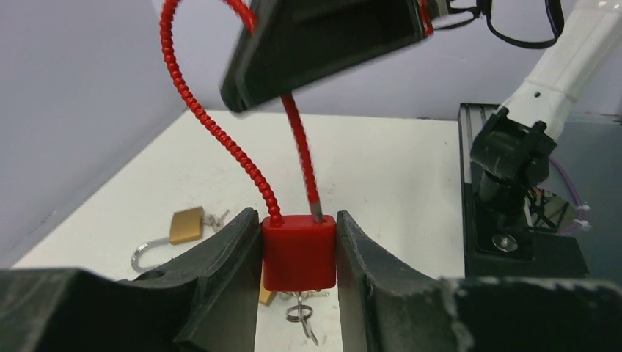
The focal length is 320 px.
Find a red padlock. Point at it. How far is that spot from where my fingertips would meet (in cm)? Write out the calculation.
Where the fingertips would meet: at (298, 216), depth: about 14.9 cm
Red padlock: at (298, 241), depth: about 13.5 cm
Ahead = object depth - fingertip depth = 13.5 - 14.9 = -1.4 cm
Right of the fingertips: about 0.1 cm
Down from the fingertips: about 0.9 cm
Total distance = sqrt(ahead^2 + right^2 + down^2) = sqrt((-1.4)^2 + 0.1^2 + 0.9^2) = 1.7 cm
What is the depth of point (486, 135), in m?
0.41
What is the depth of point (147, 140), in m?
0.80
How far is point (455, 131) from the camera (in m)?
0.65
